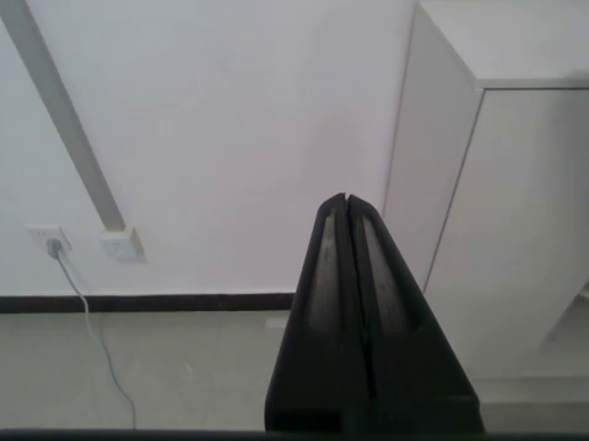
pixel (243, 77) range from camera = 71.3 centimeters.
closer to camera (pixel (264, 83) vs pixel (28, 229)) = Pixel (264, 83).
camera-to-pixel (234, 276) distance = 106.8 centimeters.
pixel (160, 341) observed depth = 109.2 centimeters.
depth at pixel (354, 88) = 72.4 centimeters.
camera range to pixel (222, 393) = 100.0 centimeters.
